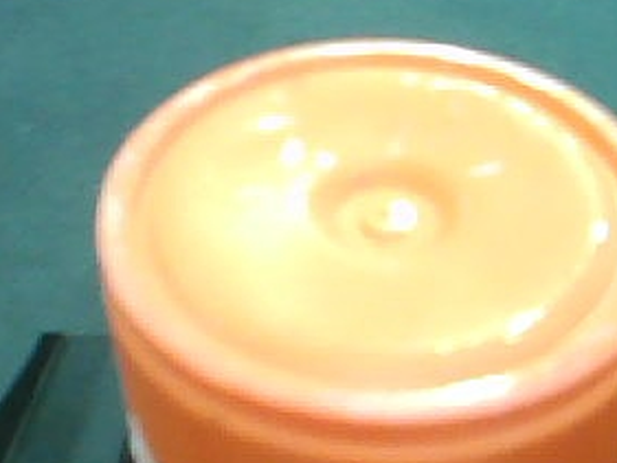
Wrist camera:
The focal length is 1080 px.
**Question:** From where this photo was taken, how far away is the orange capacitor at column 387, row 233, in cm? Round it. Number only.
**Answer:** 8

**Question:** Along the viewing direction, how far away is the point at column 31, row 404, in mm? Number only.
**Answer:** 99

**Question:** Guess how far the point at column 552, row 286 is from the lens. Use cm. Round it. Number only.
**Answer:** 8

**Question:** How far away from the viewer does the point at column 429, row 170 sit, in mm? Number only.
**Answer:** 90

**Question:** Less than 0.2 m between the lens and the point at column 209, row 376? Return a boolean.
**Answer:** True

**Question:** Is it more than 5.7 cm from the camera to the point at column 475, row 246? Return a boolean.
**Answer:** True

